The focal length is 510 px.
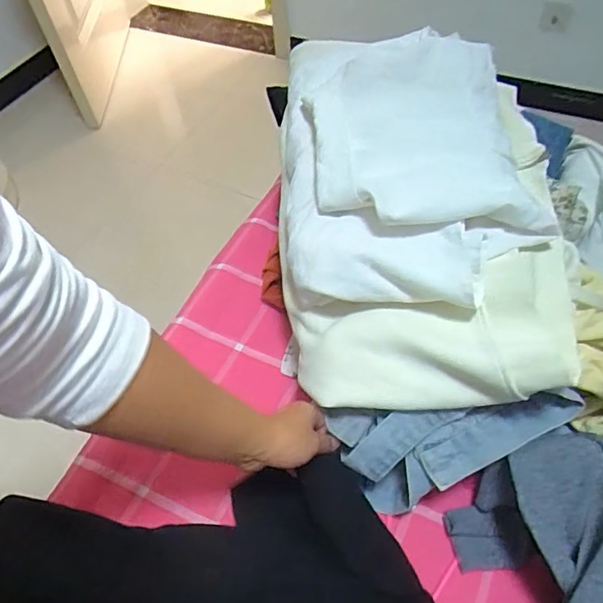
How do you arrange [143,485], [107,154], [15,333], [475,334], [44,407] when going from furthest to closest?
[107,154] > [143,485] > [475,334] > [44,407] > [15,333]

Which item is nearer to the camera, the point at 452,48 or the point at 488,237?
the point at 488,237

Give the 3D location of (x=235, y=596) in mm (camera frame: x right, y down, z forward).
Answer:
(-64, 288, 501)

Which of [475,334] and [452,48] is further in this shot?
[452,48]

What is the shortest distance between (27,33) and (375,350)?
1570 mm

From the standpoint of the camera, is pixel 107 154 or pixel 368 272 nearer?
pixel 368 272

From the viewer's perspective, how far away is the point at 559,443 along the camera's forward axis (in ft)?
1.60

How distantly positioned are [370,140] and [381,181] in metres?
0.07

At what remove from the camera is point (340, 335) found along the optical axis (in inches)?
21.18

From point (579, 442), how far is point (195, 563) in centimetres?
38.7

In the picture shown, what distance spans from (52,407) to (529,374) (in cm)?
38.0

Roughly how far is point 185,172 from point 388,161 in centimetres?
125.2

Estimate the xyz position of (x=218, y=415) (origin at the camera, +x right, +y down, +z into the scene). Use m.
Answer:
(-0.069, 0.095, 0.430)

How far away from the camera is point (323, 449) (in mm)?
534

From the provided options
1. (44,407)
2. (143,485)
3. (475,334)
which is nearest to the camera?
(44,407)

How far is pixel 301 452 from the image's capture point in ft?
1.62

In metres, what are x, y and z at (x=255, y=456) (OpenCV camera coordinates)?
(-0.041, 0.139, 0.462)

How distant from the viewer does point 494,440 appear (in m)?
0.51

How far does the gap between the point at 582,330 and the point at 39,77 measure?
5.640ft

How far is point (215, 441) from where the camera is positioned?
1.417ft

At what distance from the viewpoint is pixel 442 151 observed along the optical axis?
56.2 centimetres

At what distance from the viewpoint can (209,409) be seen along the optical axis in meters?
0.42

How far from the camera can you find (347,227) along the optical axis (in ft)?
1.79
